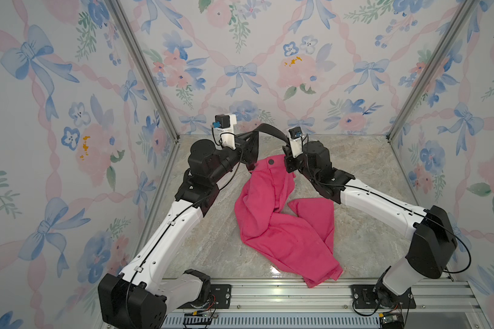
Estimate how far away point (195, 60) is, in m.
0.941
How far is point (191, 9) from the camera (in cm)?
80.5
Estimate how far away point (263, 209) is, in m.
0.851
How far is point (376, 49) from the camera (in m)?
0.907
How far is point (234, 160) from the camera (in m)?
0.608
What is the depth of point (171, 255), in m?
0.451
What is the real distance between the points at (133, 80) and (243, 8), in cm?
51.4
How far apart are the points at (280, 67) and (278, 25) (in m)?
0.164
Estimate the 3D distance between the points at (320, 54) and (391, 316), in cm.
98.3
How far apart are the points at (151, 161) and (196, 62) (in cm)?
49.1
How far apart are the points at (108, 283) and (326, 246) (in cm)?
66.1
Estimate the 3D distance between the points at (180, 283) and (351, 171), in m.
0.854
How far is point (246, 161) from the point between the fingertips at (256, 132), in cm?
10.9
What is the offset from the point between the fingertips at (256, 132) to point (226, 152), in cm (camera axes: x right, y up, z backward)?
-7.3, -6.2, 8.0
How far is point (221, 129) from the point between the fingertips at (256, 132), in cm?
13.5
